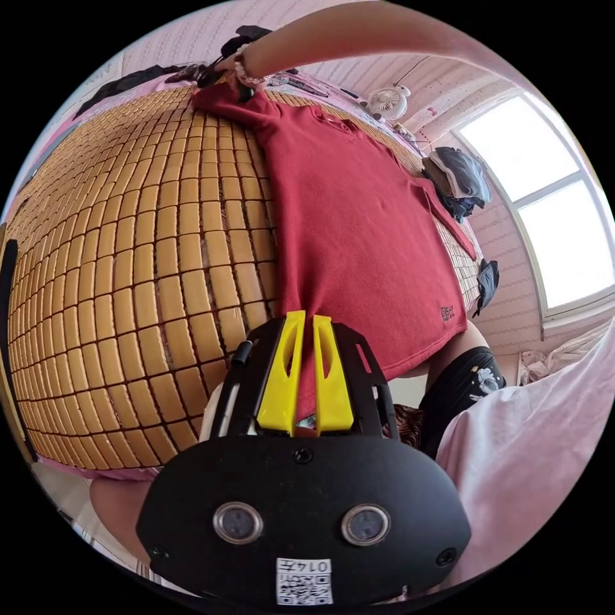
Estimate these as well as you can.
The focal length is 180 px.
[request] Please identify which of point (174,184) and point (455,202) is nearest the camera.
A: point (455,202)
B: point (174,184)
[reply] B: point (174,184)
[request] If you stretched a string from point (377,201) straight to point (382,286), how long would it be?
A: 19.1 cm
B: 10.0 cm
[reply] A: 19.1 cm
[request] If I'm looking through this camera, how far away is point (321,160)?
A: 57.3 cm
B: 125.8 cm
C: 26.1 cm
D: 276.1 cm
[reply] C: 26.1 cm
[request] distance from camera to point (377,201)?
A: 30.2 cm
B: 14.1 cm
[reply] A: 30.2 cm
[request] What's the camera depth reading for point (398,166)?
A: 58.8 cm
B: 83.3 cm
C: 41.6 cm
D: 29.4 cm
[reply] C: 41.6 cm
[request] Find which of point (203,350) and point (382,286) lies farther from the camera.
A: point (382,286)
B: point (203,350)
[reply] A: point (382,286)
